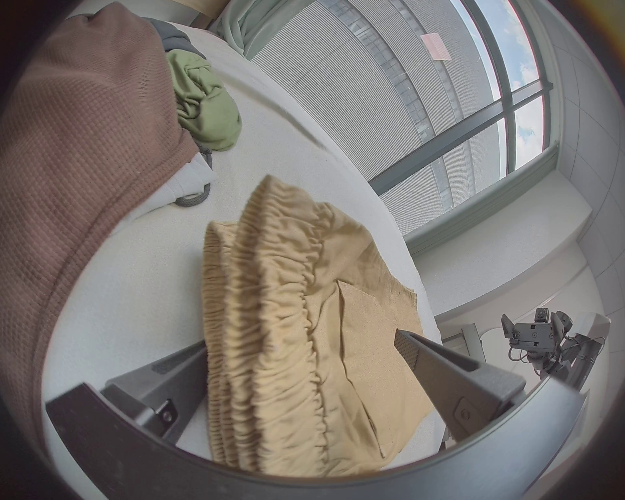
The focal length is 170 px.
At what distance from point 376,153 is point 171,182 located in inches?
56.51

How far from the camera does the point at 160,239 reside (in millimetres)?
69

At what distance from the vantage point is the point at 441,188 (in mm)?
1291

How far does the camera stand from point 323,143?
0.524m

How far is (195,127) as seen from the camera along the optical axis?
9.5 centimetres

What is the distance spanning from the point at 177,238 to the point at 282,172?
0.155 m

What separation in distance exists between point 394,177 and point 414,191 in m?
0.296

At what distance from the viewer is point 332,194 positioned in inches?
11.85

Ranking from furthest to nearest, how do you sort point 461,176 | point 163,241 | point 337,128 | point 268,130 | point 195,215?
point 461,176
point 337,128
point 268,130
point 195,215
point 163,241

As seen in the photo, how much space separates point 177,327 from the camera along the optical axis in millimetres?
60

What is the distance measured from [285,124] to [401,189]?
1348mm

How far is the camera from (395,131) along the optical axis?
1.010m

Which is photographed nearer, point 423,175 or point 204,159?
point 204,159

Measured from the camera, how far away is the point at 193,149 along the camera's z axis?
8.4cm

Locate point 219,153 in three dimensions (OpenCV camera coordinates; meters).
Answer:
(-0.083, -0.087, 0.127)

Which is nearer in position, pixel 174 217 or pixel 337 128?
pixel 174 217

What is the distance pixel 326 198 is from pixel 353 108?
107.9 centimetres

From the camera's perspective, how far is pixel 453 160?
1.064 m

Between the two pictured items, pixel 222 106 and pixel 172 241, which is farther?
pixel 222 106

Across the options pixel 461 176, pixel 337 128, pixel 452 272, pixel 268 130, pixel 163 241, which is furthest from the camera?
pixel 452 272

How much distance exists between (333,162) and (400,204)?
4.152 feet

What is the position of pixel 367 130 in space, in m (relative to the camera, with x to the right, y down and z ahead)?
(0.396, -0.855, 1.017)

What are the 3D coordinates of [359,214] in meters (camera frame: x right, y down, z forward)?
(0.112, -0.085, 0.388)
